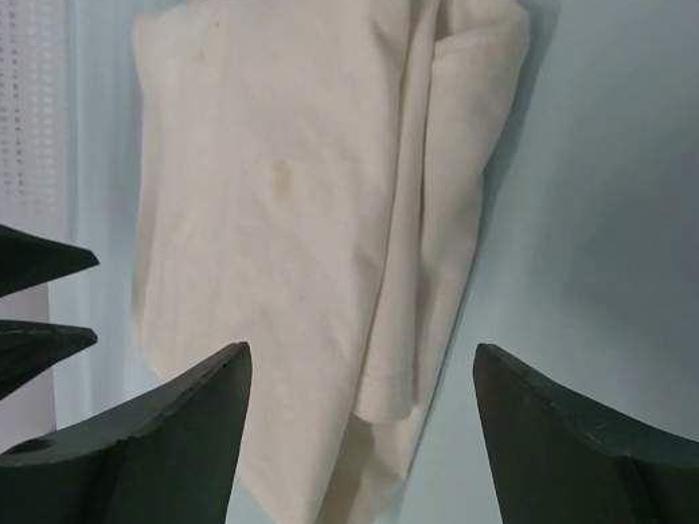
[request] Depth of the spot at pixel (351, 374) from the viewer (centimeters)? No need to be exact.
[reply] 21 cm
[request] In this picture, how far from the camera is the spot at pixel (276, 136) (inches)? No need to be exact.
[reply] 9 in
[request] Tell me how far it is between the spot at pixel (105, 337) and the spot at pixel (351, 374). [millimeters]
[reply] 420 mm
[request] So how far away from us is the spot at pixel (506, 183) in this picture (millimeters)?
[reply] 168 mm
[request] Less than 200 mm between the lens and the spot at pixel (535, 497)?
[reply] Yes
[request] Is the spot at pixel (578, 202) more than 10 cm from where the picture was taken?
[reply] Yes
